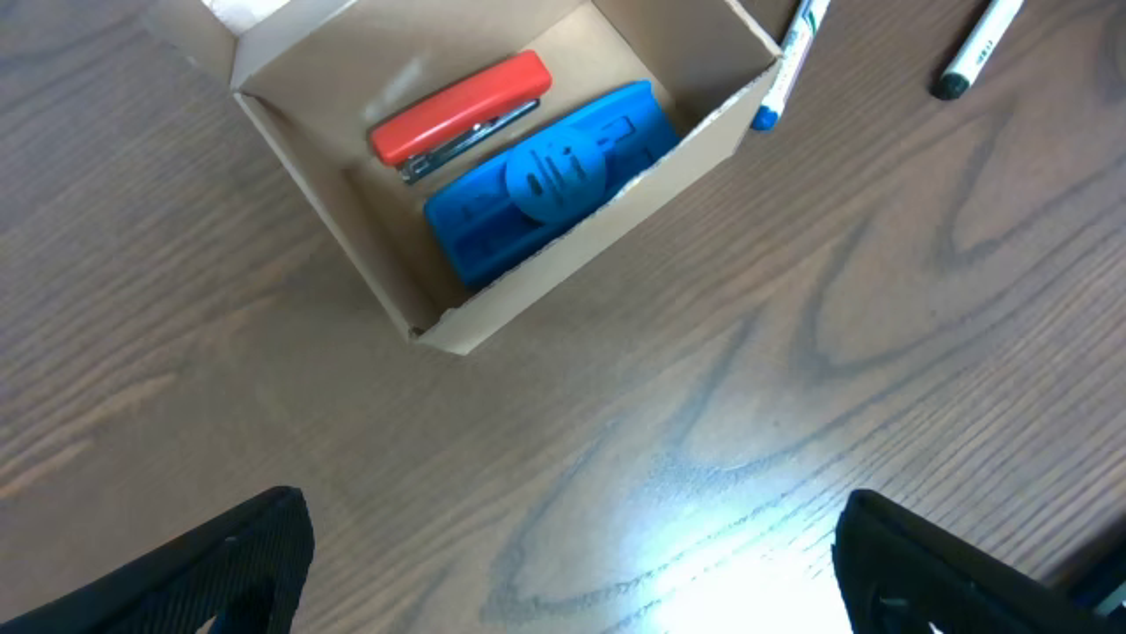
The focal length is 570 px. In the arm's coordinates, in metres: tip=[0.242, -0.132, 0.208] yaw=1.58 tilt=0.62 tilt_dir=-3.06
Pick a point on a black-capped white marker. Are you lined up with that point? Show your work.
Black-capped white marker: pixel (977, 43)
Where the gripper would land if it went straight down: (583, 446)
Gap right in the picture ~ 0.217 m
Gap up in the picture ~ 0.222 m
Picture right, in the arm's axes = (cos(yaw), sin(yaw)) = (cos(1.58), sin(1.58)) = (-0.009, 1.000)
Picture up, in the arm's axes = (-sin(yaw), cos(yaw)) = (-1.000, -0.009)
Move = gap right * picture right + gap up * picture up = 0.217 * (-0.009, 1.000) + 0.222 * (-1.000, -0.009) = (-0.224, 0.215) m
Goal = tip + move = (0.242, -0.132) + (-0.224, 0.215) = (0.018, 0.083) m
Length of the move = sqrt((-0.224)**2 + 0.215**2) = 0.310 m
Lined up (within 0.02 m)? 0.310 >= 0.02, so no
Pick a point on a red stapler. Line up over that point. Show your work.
Red stapler: pixel (461, 115)
Where the gripper would land if it went straight down: (583, 446)
Gap right in the picture ~ -0.065 m
Gap up in the picture ~ 0.173 m
Picture right, in the arm's axes = (cos(yaw), sin(yaw)) = (cos(1.58), sin(1.58)) = (-0.009, 1.000)
Picture up, in the arm's axes = (-sin(yaw), cos(yaw)) = (-1.000, -0.009)
Move = gap right * picture right + gap up * picture up = -0.065 * (-0.009, 1.000) + 0.173 * (-1.000, -0.009) = (-0.172, -0.067) m
Goal = tip + move = (0.242, -0.132) + (-0.172, -0.067) = (0.070, -0.199) m
Length of the move = sqrt((-0.172)**2 + (-0.067)**2) = 0.185 m
Lined up already (within 0.02 m)? 0.185 >= 0.02, so no
